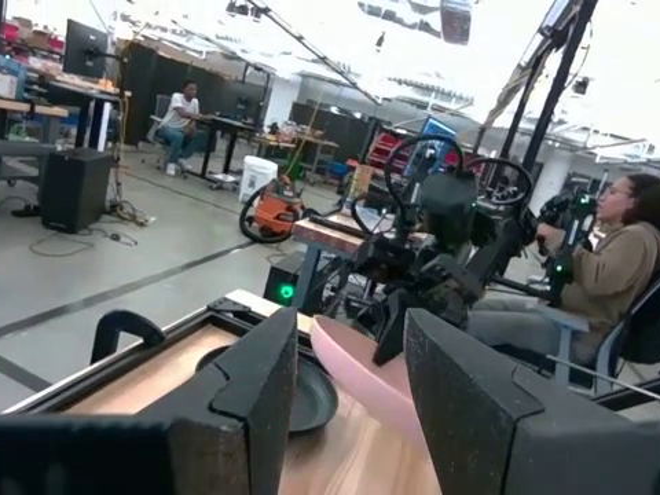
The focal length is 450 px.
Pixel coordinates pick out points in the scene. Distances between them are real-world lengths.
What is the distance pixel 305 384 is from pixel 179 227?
3.257m

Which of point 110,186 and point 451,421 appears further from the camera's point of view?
point 110,186

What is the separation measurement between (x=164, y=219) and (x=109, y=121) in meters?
0.947

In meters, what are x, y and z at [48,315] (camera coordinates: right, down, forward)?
(-1.305, 0.315, 2.007)

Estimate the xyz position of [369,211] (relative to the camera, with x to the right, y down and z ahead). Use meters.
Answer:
(0.177, -0.167, 2.054)

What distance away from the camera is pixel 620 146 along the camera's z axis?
172.09 inches

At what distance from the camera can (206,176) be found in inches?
200.77

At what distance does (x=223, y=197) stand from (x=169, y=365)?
4.506 meters

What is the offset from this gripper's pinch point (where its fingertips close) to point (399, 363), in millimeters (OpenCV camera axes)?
(67, 104, 368)

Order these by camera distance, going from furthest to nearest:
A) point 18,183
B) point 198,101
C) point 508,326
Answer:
point 198,101
point 18,183
point 508,326

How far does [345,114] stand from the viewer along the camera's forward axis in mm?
4780

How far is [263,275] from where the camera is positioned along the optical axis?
3.170 metres

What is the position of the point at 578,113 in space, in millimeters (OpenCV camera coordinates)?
(2406, -1302, 4375)

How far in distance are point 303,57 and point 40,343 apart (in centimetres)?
397.9

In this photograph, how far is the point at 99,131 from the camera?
3620 mm

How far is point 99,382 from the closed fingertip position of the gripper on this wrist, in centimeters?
52.3

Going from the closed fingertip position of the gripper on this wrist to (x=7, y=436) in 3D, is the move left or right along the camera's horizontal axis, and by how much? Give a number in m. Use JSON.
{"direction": "left", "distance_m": 0.031}

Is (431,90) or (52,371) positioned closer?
(52,371)

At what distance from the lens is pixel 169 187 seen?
472.2cm

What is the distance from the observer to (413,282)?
1.579 feet

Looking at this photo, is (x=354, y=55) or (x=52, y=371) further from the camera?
(x=354, y=55)

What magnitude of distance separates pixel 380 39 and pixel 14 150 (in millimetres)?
3502

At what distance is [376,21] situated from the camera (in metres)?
4.612

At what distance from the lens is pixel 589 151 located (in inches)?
175.34

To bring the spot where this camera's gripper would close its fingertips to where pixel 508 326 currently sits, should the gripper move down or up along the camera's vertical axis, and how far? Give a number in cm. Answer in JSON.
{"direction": "down", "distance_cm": 26.3}

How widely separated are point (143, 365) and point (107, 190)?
3306 mm

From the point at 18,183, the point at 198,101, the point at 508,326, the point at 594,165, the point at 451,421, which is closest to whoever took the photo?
the point at 451,421
